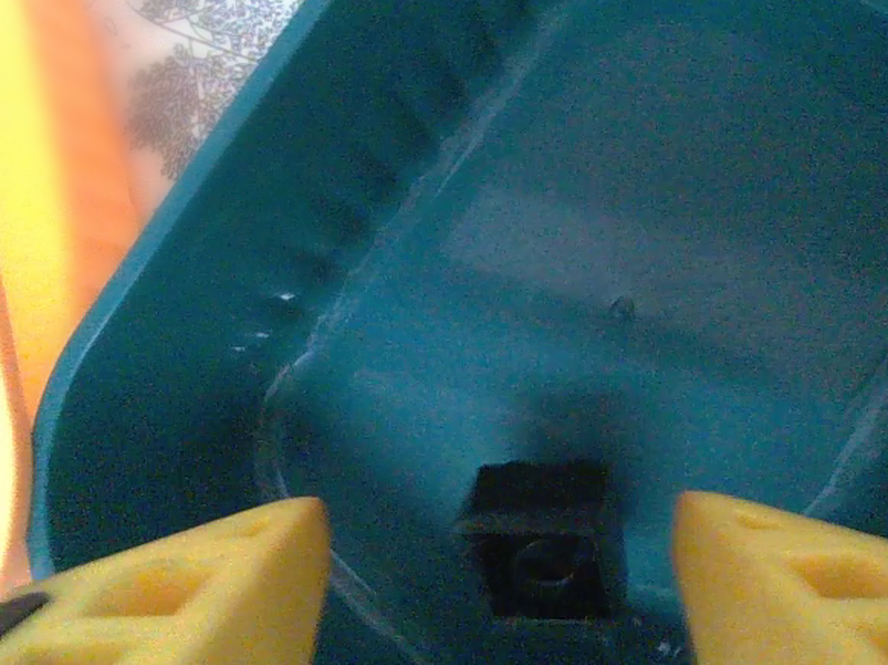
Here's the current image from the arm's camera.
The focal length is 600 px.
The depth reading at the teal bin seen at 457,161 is 0.174 m.
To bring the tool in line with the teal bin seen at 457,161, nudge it left.
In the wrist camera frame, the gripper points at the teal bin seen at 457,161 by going up.
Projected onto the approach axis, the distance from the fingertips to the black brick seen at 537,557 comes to 0.020 m.
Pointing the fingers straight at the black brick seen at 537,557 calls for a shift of 0.008 m right and 0.030 m down.
